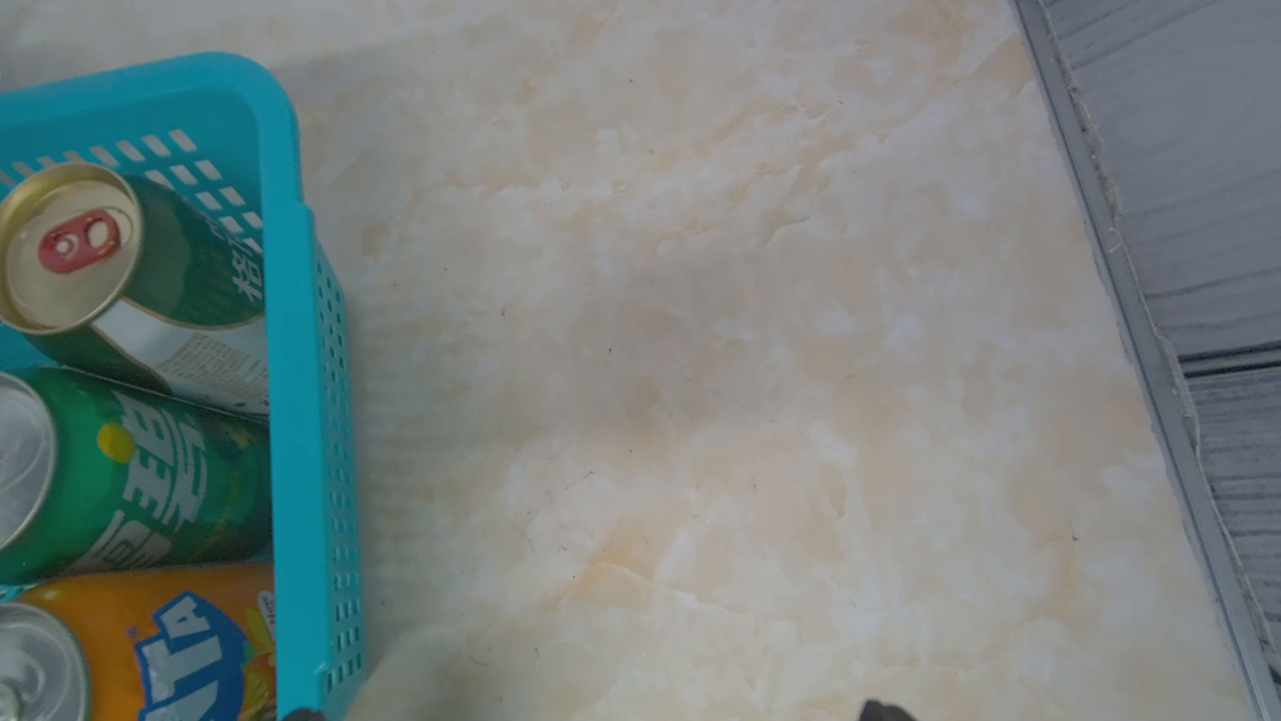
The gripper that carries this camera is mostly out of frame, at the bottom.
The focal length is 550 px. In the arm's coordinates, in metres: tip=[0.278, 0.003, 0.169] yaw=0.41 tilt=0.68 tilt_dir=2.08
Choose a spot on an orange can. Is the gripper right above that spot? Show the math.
Orange can: at (76, 691)
Where the gripper would land: (626, 600)
Offset right in the image ≈ -0.144 m
Offset up in the image ≈ -0.012 m
Image right, in the arm's axes = (cos(yaw), sin(yaw)) = (cos(0.41), sin(0.41)) = (0.917, 0.399)
Image up, in the arm's axes = (-sin(yaw), cos(yaw)) = (-0.399, 0.917)
Move = offset right * image right + offset up * image up = -0.144 * (0.917, 0.399) + (-0.012) * (-0.399, 0.917) = (-0.127, -0.068) m
New position = tip + move = (0.278, 0.003) + (-0.127, -0.068) = (0.151, -0.065) m
Length of the move = sqrt((-0.127)^2 + (-0.068)^2) = 0.144 m
Lined up (within 0.02 m)? 0.144 >= 0.02, so no
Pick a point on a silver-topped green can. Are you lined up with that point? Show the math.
Silver-topped green can: at (119, 275)
Where the gripper would land: (626, 600)
Offset right in the image ≈ -0.151 m
Offset up in the image ≈ 0.098 m
Image right, in the arm's axes = (cos(yaw), sin(yaw)) = (cos(0.41), sin(0.41)) = (0.917, 0.399)
Image up, in the arm's axes = (-sin(yaw), cos(yaw)) = (-0.399, 0.917)
Move = offset right * image right + offset up * image up = -0.151 * (0.917, 0.399) + 0.098 * (-0.399, 0.917) = (-0.178, 0.030) m
New position = tip + move = (0.278, 0.003) + (-0.178, 0.030) = (0.100, 0.033) m
Length of the move = sqrt((-0.178)^2 + 0.030^2) = 0.181 m
Lined up (within 0.02 m)? 0.181 >= 0.02, so no
